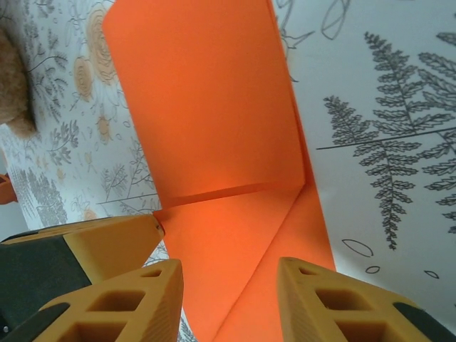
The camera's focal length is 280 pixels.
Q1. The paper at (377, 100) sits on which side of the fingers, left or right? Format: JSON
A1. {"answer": "right"}

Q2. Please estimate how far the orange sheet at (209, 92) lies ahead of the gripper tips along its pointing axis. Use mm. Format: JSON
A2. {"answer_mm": 50}

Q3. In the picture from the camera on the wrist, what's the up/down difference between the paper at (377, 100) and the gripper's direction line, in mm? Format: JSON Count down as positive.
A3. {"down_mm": -56}

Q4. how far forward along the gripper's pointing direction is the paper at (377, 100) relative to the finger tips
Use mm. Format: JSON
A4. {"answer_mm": 8}

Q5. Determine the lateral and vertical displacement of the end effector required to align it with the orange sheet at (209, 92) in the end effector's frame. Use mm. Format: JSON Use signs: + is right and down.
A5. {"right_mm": -8, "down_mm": -49}

